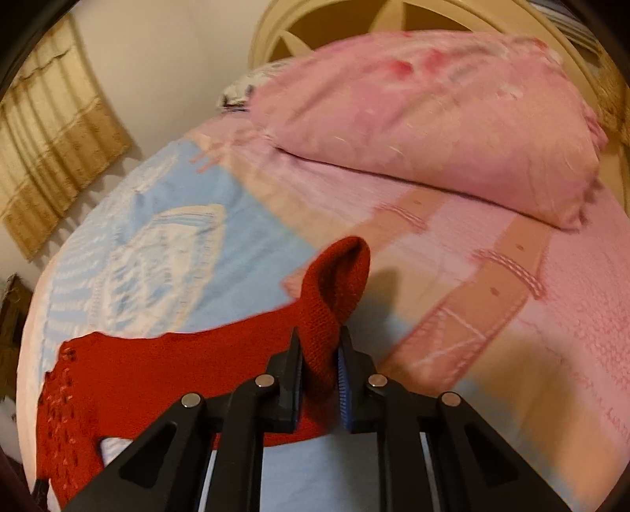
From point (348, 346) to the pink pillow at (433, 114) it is 234 mm.
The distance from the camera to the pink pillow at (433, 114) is 187 mm.
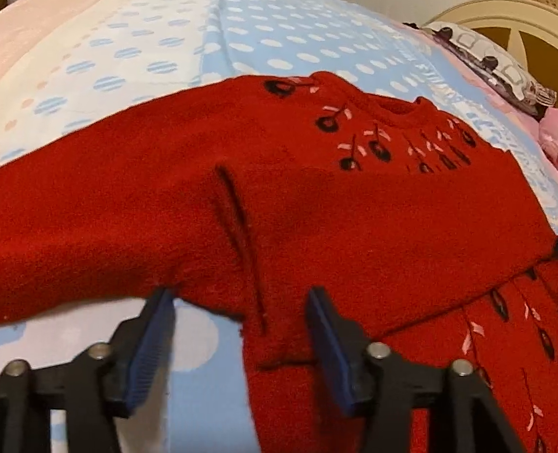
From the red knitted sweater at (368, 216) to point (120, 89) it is 222 mm.
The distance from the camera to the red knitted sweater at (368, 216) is 181 mm.
